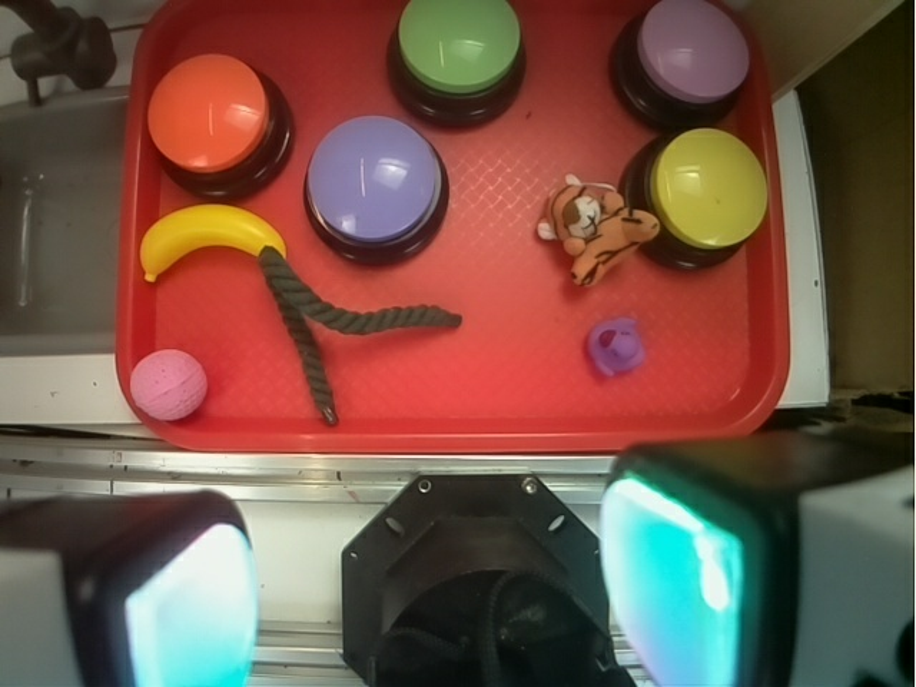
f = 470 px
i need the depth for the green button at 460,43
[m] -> 0.269
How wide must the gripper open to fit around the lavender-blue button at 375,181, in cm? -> 7.6
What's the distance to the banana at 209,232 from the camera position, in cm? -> 27.5
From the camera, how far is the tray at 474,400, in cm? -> 29.1
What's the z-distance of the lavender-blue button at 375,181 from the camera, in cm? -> 25.9
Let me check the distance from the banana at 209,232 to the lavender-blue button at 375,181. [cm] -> 10.5
